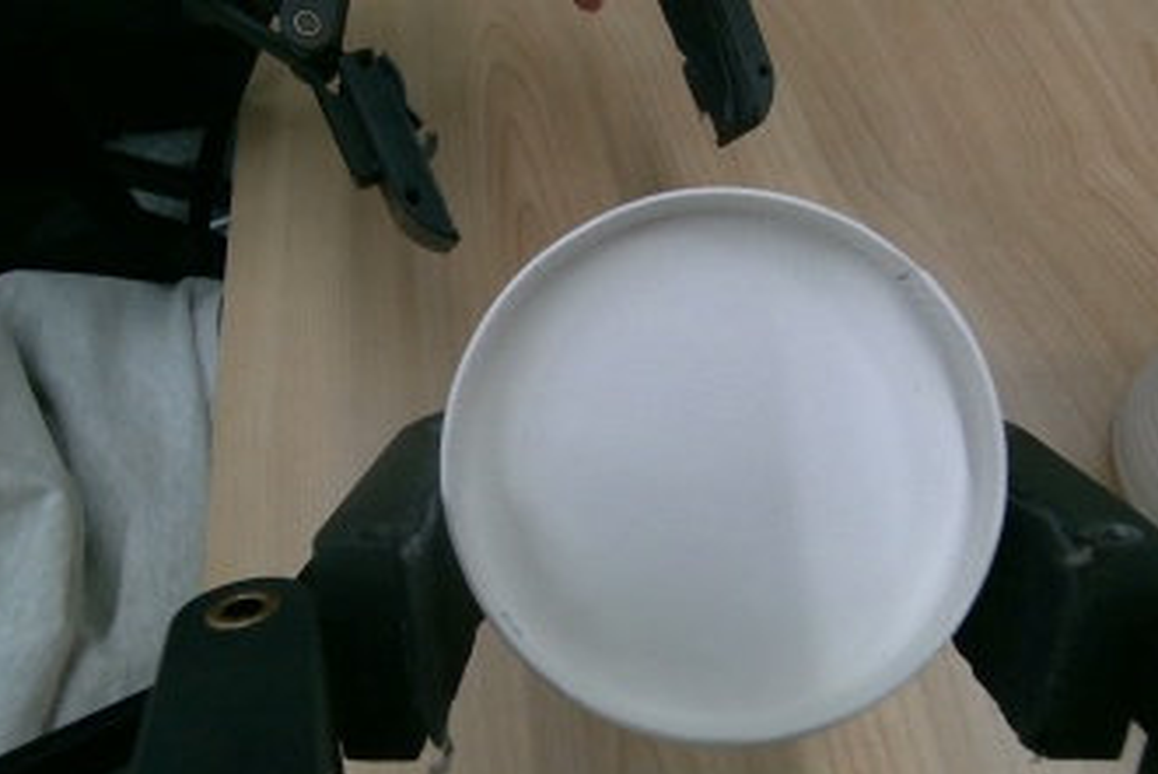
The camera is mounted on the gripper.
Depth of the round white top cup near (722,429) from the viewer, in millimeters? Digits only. 80
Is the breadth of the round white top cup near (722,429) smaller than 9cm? yes
